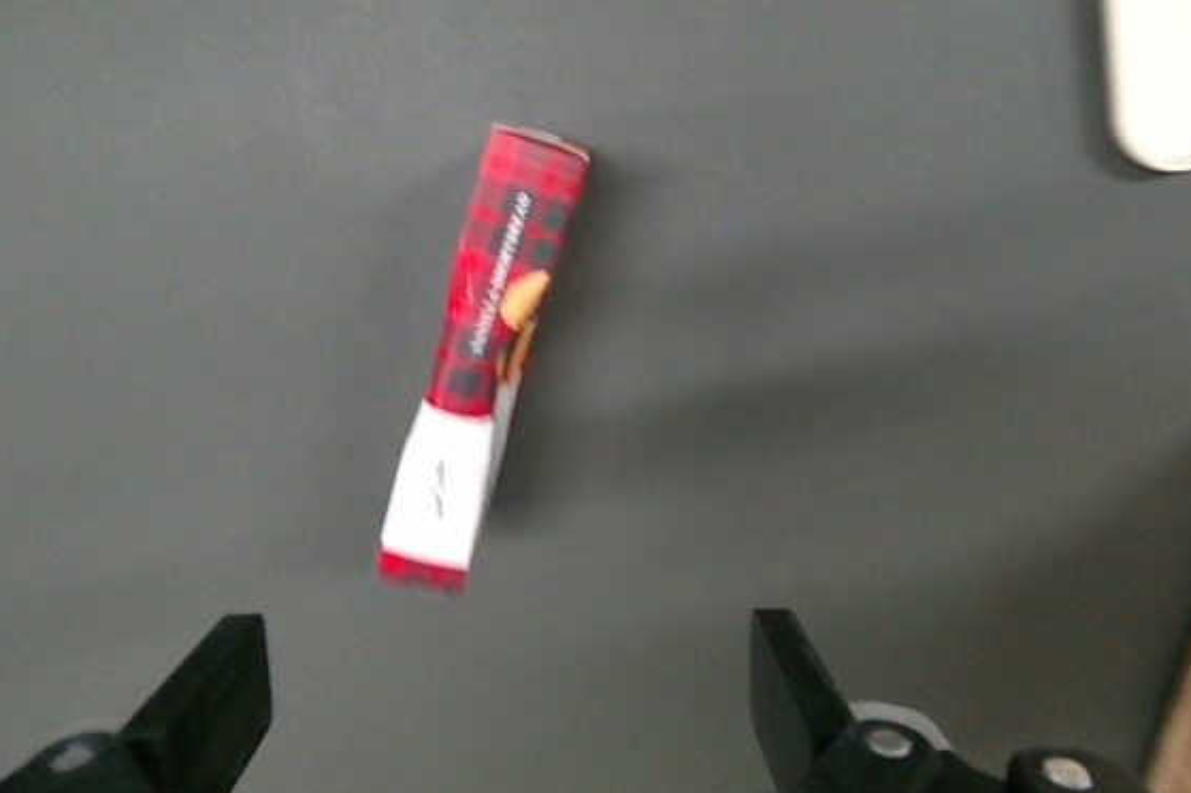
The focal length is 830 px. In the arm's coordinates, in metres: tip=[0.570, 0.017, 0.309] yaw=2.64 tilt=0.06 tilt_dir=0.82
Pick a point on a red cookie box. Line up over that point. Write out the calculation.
Red cookie box: at (484, 361)
Spot straight below the gripper: (546, 325)
Offset right in the image ≈ -0.022 m
Offset up in the image ≈ 0.007 m (measured parallel to the ground, though from here the point appears below the landing spot)
Image right, in the arm's axes = (cos(yaw), sin(yaw)) = (cos(2.64), sin(2.64)) = (-0.877, 0.481)
Image up, in the arm's axes = (-sin(yaw), cos(yaw)) = (-0.481, -0.877)
Move = offset right × image right + offset up × image up = -0.022 × (-0.877, 0.481) + 0.007 × (-0.481, -0.877) = (0.016, -0.017) m
Goal = tip + move = (0.570, 0.017) + (0.016, -0.017) = (0.586, 0.000) m
Length of the move = √(0.016² + (-0.017)²) = 0.023 m
Already lined up (within 0.02 m)? 0.023 ≥ 0.02, so no
